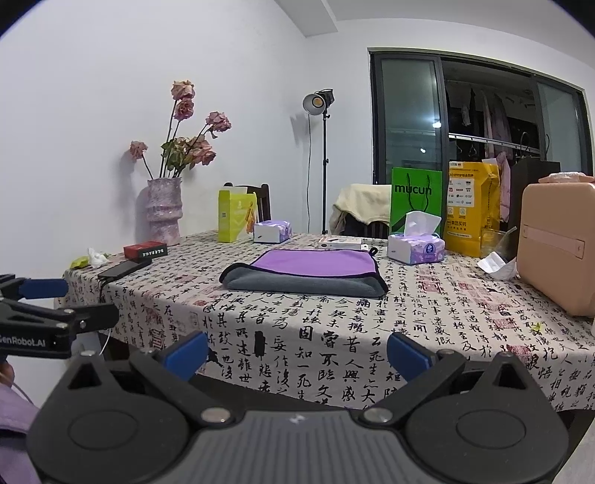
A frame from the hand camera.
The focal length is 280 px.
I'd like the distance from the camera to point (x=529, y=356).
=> Around 248mm
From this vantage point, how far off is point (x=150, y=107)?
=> Around 816mm
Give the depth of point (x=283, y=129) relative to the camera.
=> Around 1898mm
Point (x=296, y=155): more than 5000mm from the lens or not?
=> Nope
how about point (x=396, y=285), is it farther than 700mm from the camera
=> Nope
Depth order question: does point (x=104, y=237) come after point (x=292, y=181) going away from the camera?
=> Nope
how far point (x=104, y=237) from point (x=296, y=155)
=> Around 1734mm
